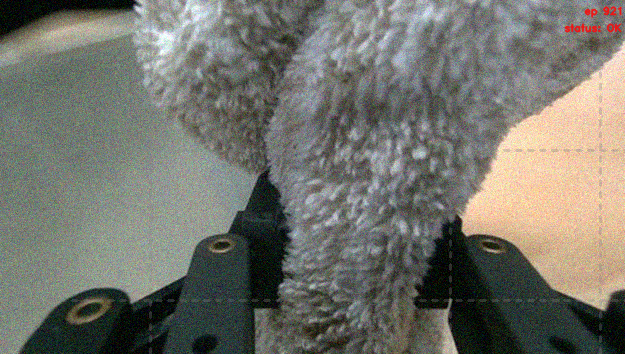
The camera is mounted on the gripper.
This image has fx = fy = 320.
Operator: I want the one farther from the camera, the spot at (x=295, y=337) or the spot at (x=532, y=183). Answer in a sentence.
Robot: The spot at (x=532, y=183) is the farther one.
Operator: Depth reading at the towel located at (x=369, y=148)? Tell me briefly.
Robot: Approximately 2.5 in.
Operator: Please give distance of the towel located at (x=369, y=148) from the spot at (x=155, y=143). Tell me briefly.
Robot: About 9.8 in, straight-line.
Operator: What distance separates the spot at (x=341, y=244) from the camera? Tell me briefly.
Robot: Maybe 2.7 in.
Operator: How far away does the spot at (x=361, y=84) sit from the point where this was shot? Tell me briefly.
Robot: 2.3 in from the camera.
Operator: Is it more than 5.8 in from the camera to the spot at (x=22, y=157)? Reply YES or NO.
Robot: YES
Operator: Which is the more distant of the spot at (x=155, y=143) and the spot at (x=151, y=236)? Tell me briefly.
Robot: Probably the spot at (x=155, y=143).
